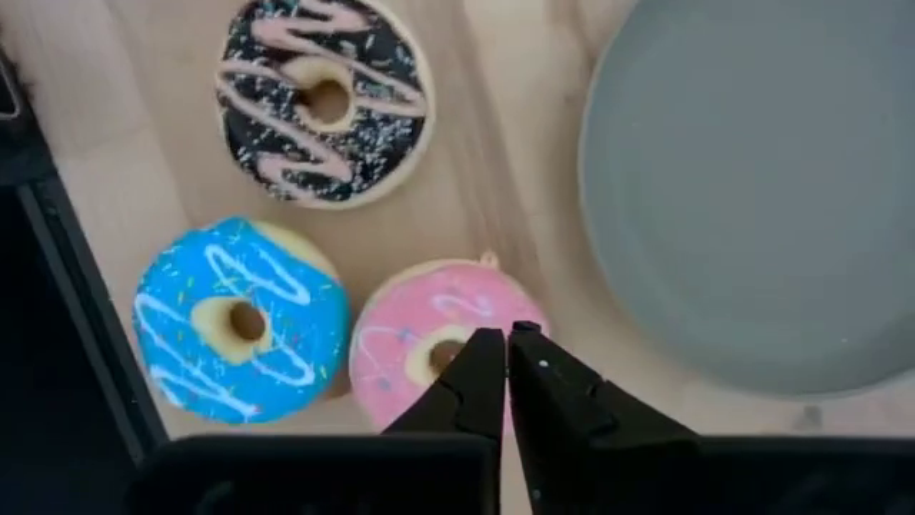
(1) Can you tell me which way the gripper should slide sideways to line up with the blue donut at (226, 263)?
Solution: left
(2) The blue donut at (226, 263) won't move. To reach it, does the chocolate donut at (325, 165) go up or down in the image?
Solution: down
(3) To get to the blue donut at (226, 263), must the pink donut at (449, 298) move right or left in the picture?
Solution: left
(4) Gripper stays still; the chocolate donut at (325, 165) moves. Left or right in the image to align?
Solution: right
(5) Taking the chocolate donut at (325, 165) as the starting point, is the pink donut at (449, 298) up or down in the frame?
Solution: down
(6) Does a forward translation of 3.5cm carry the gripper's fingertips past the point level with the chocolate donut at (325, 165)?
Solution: No.
